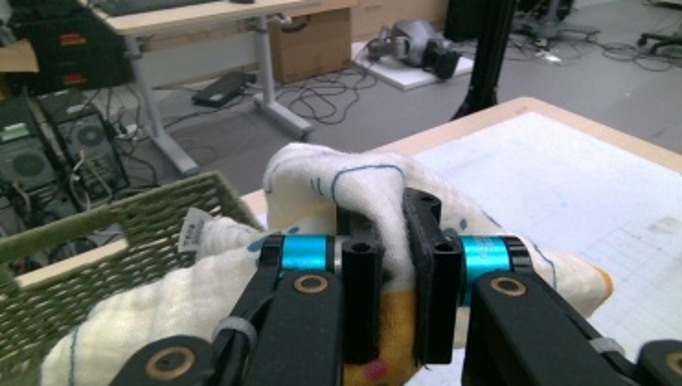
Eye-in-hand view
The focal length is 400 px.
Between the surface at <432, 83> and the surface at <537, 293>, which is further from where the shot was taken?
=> surface at <432, 83>
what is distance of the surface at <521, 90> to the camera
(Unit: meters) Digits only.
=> 2.5
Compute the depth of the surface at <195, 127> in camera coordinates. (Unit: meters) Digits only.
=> 2.0
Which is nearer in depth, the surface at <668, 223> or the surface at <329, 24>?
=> surface at <668, 223>
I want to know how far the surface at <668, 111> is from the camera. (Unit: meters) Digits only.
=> 2.3
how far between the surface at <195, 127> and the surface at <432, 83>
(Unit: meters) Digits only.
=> 1.4
